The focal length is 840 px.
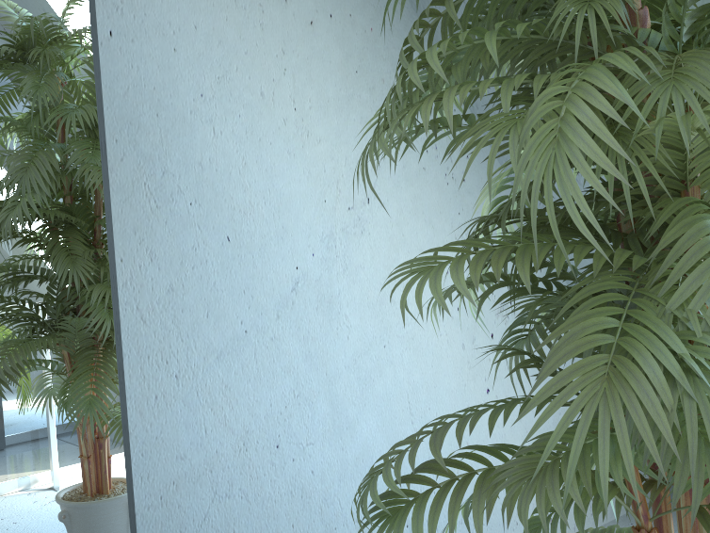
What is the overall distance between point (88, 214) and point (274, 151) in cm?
51

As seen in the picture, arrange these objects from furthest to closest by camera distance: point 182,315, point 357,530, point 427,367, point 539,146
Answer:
point 427,367 > point 357,530 > point 182,315 > point 539,146

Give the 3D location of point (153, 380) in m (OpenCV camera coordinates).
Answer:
(-0.44, 0.25, 1.83)

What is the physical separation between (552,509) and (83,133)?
118 cm

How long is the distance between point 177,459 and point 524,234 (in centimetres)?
109

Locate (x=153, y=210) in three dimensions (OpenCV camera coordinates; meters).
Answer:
(-0.45, -0.12, 1.83)

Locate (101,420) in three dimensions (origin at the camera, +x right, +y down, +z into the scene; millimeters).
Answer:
(-538, 326, 1762)

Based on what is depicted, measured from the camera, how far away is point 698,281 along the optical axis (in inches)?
36.1

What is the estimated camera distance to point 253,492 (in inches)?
78.5

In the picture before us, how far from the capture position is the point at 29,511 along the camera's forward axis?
65.4 inches

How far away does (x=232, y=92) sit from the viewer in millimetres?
1972

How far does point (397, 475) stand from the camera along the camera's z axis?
3.59 feet

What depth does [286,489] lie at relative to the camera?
81.1 inches

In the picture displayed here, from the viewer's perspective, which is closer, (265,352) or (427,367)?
(265,352)

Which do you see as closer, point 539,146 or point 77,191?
point 539,146

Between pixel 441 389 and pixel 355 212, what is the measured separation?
1.93 feet

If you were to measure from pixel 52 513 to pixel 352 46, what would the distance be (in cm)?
136

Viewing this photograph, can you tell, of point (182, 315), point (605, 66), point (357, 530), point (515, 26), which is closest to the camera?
point (605, 66)

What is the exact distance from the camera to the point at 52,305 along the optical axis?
5.56 ft

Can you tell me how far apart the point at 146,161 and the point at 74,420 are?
573 mm

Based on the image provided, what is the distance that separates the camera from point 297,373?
209 cm

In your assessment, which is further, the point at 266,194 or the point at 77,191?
the point at 266,194

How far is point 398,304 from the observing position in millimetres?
2321
